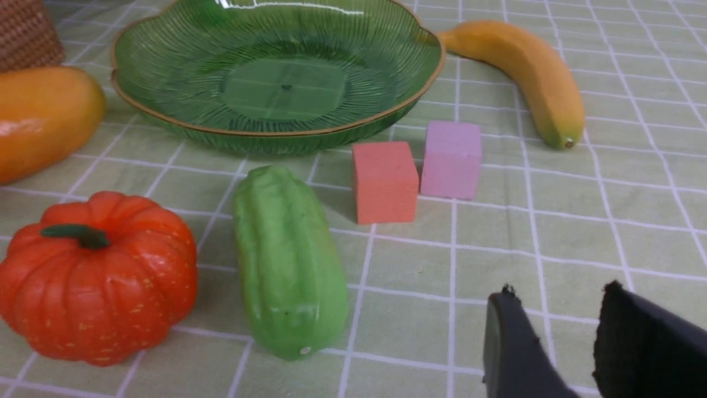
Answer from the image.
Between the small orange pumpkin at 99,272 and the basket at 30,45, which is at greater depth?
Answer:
the basket
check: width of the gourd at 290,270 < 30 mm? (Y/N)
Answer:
N
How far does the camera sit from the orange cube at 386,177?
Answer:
283 mm
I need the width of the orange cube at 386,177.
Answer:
38 mm
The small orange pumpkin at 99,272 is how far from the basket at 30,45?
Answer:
301 mm
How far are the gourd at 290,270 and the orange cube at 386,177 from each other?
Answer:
88 mm
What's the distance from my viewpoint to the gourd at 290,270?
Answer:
223 mm
